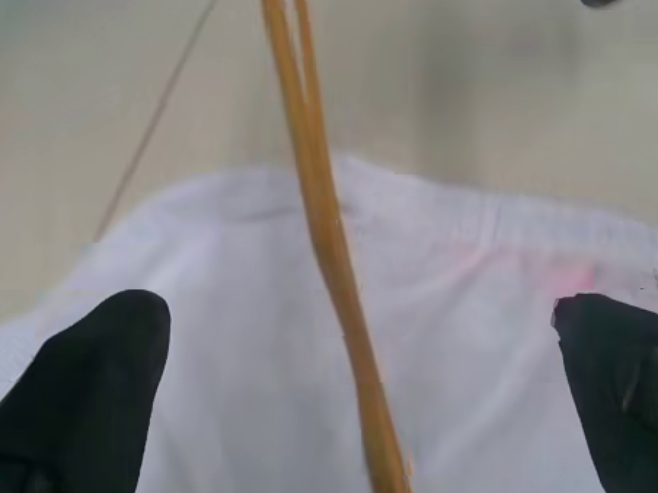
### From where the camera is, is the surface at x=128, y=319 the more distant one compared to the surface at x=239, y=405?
no

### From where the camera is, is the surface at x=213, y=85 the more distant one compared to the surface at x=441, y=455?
yes

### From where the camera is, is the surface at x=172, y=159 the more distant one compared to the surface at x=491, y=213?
yes

